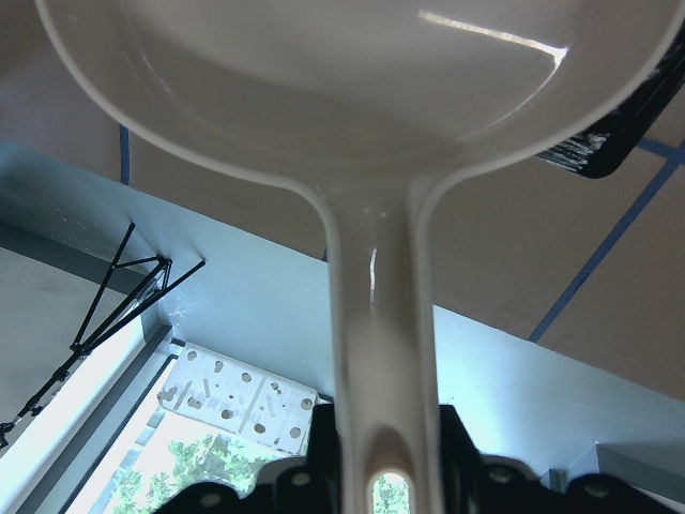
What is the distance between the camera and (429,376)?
0.463 ft

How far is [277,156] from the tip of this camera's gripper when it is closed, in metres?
0.109

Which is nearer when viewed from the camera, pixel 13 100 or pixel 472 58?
pixel 472 58

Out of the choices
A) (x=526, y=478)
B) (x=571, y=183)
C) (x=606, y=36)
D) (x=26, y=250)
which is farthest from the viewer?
(x=26, y=250)

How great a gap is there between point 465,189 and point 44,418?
57.17 inches

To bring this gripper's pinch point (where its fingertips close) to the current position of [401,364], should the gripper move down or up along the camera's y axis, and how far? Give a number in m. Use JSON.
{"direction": "up", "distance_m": 0.028}

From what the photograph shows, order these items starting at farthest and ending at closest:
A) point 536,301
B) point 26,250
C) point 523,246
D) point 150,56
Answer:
point 26,250, point 536,301, point 523,246, point 150,56

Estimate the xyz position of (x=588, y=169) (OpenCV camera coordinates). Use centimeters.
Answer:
(15.1, -5.6, 31.0)

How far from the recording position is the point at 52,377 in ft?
4.481

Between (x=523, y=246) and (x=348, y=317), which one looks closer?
(x=348, y=317)

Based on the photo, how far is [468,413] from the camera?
1.881 meters

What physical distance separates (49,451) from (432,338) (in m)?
1.738

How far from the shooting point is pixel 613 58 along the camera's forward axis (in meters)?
0.165

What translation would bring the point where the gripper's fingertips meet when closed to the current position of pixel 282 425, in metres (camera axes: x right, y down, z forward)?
(-0.254, 0.578, 1.733)

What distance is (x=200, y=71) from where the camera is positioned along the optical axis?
20.0 cm

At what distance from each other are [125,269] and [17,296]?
344mm

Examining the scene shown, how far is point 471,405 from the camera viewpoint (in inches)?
72.60

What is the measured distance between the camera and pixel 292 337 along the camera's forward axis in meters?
1.802

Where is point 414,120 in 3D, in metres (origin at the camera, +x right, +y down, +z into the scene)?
(0.029, -0.058, 0.207)

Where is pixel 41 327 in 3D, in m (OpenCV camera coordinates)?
(-0.971, 0.217, 1.582)

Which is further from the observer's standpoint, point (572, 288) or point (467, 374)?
point (467, 374)

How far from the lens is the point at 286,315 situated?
1.734 meters

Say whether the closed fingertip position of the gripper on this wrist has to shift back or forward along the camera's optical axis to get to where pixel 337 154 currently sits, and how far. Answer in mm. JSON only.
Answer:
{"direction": "forward", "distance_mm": 44}

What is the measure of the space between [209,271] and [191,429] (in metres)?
0.642

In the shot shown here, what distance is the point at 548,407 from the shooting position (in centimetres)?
173.3

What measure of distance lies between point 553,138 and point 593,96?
22mm

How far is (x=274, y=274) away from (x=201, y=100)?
56.67 inches
